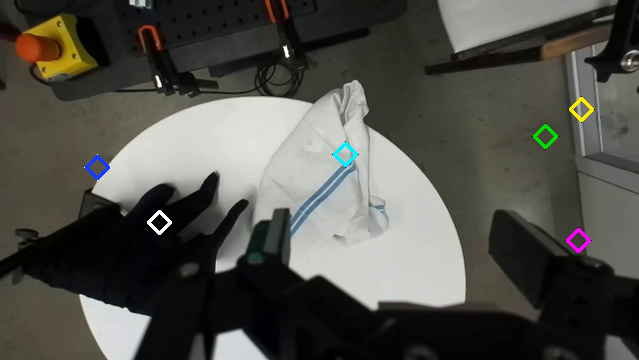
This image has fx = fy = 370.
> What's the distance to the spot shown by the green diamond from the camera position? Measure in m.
about 1.50 m
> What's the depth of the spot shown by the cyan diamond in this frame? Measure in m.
about 0.73 m
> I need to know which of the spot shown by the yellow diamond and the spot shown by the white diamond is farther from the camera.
the spot shown by the yellow diamond
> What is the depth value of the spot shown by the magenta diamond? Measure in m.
about 1.60 m
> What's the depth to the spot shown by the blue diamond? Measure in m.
about 1.71 m
